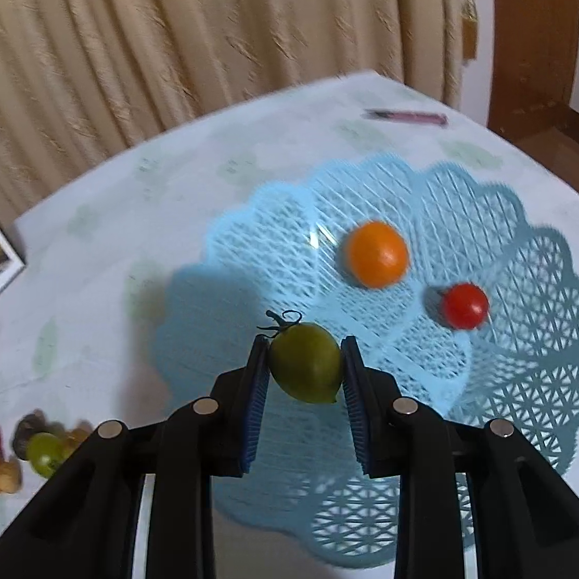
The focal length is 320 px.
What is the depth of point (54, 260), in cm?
29.7
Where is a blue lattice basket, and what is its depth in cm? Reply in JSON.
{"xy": [527, 368], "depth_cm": 12.4}
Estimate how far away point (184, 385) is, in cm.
13.2
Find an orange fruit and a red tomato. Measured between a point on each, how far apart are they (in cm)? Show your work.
Orange fruit: at (376, 248), depth ~ 17.6 cm
Red tomato: at (466, 304), depth ~ 15.3 cm
Offset in the image plane ~ 5.4 cm
Depth offset = 17.6 - 15.3 = 2.3 cm
Total distance = sqrt(offset in the image plane**2 + depth offset**2) = sqrt(5.4**2 + 2.3**2) = 5.9 cm
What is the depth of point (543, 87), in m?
1.228
